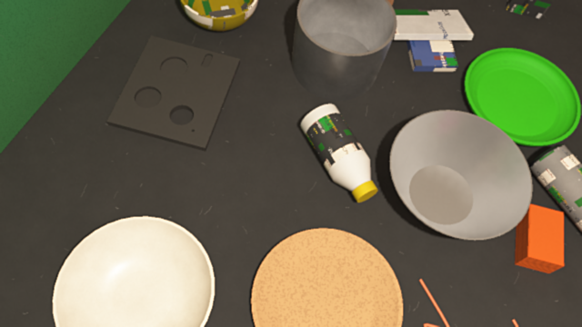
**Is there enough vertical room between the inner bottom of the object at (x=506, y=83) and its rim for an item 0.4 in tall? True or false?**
true

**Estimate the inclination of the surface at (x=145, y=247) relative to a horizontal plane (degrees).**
40 deg

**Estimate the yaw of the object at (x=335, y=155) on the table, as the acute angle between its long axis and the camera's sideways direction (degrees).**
62 deg

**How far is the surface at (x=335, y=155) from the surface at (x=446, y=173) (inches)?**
6.5 in

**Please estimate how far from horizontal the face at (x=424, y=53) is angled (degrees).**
0 deg

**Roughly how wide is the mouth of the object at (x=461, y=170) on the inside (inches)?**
6.7 in

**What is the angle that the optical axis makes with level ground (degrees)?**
62 deg

